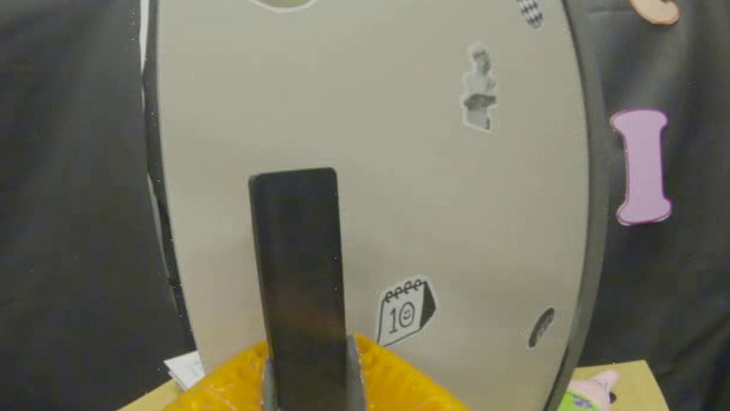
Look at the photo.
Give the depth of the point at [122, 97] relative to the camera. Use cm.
Depth: 97.6 centimetres.

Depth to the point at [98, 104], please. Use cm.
Estimated at 90.5 centimetres.

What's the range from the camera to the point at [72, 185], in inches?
Around 33.6 inches.

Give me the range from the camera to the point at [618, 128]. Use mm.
Somewhere near 753 millimetres.

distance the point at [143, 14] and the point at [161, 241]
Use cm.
Approximately 91.4 centimetres.

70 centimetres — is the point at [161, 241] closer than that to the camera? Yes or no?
No.

